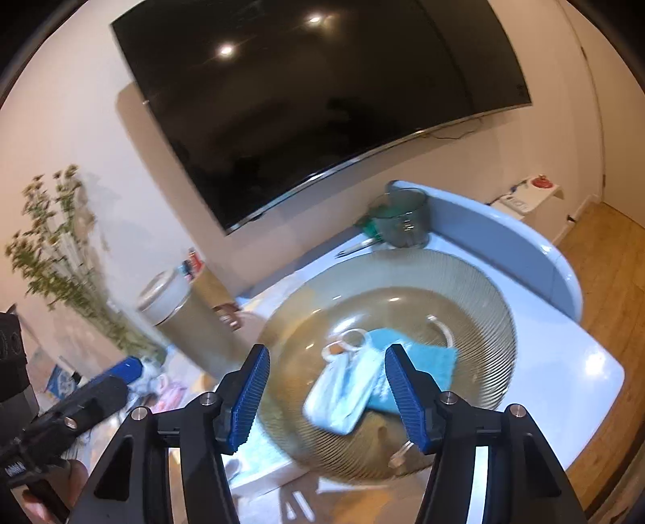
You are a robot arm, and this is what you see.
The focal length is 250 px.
Between the wall TV at (323, 101) and the cream lid at (165, 298), the one lying at greater depth is the wall TV.
The vector from the wall TV at (323, 101) to the teal face mask at (427, 363) has a length of 16.2 in.
The spot at pixel (469, 194) is at a depth of 25.3 in.
The white wrapped packet at (262, 456) appears at a camera distance of 7.3 in.
The range from the camera to the teal face mask at (427, 363) is 9.3 in.
The distance between the lens and the spot at pixel (222, 160) is 13.1 in.
In the depth comparison of the light blue face mask at (347, 393) and the spot at pixel (169, 436), the closer one is the spot at pixel (169, 436).
Seen from the camera, the spot at pixel (124, 223) lies at a depth of 15.3 in.
